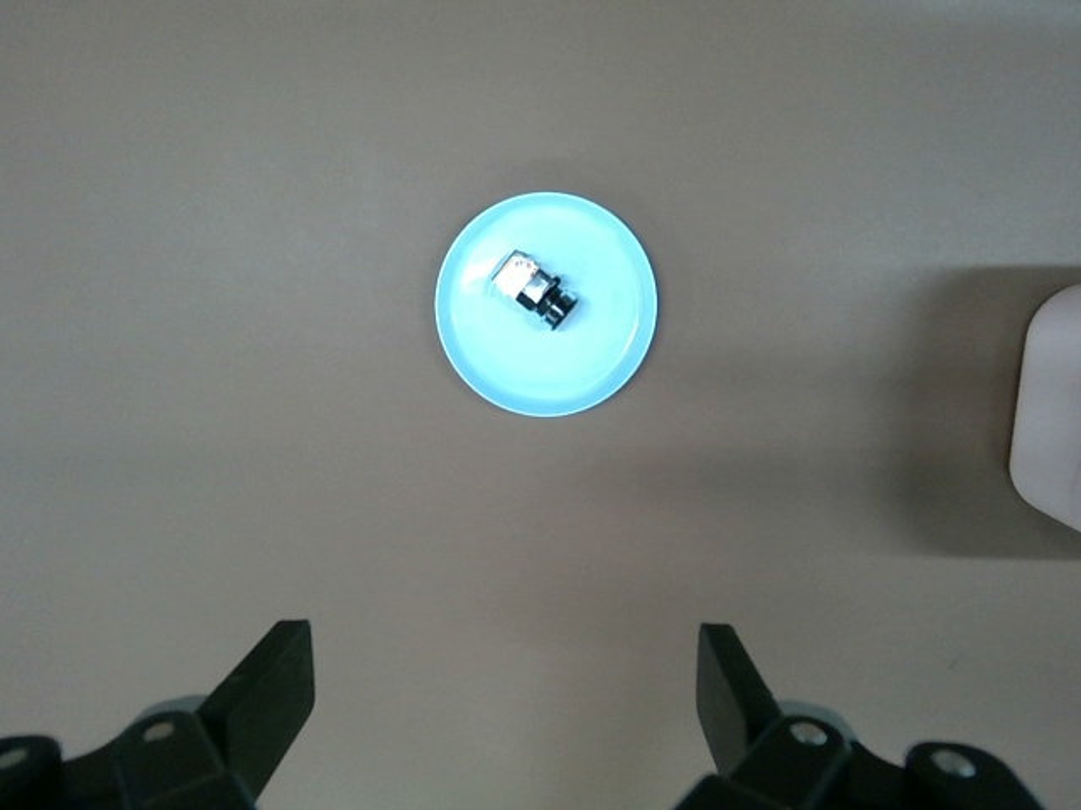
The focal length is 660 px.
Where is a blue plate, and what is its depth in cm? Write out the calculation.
Position in the image: (531, 370)
Edges: (545, 193), (545, 415)
Size in pixels = 415 − 193 = 222 px
Physical size ≈ 18.6 cm
Distance = focal length × physical size / size in pixels = 660 × 18.6 / 222 = 55.3 cm
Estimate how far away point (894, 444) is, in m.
0.576
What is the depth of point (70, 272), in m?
0.577
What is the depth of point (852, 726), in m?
0.623
